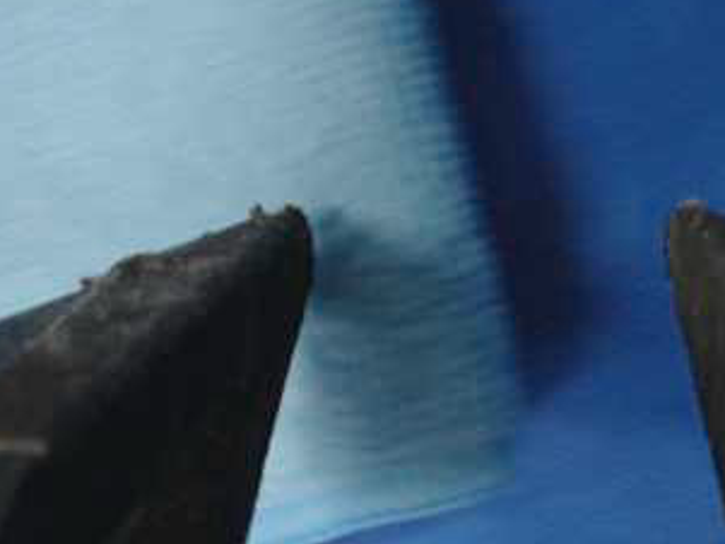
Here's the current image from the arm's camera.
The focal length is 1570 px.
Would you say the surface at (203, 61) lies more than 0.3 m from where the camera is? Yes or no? no
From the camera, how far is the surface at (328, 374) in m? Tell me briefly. Roughly 0.172 m from the viewpoint.
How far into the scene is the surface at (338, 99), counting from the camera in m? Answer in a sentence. It's about 0.163 m away.
